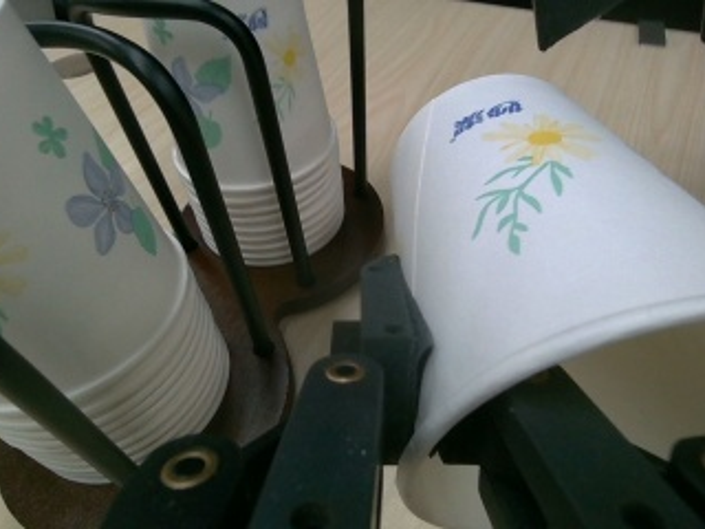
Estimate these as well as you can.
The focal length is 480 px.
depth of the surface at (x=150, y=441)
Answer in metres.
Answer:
~0.153 metres
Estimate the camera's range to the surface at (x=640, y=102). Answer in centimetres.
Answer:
~32.3 centimetres
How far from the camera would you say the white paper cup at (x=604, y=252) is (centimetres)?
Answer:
~6.1 centimetres
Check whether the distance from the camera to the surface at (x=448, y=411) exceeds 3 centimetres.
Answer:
Yes
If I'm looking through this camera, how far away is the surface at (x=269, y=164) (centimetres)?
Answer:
~16.9 centimetres
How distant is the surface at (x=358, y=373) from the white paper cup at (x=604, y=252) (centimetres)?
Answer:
~3.6 centimetres
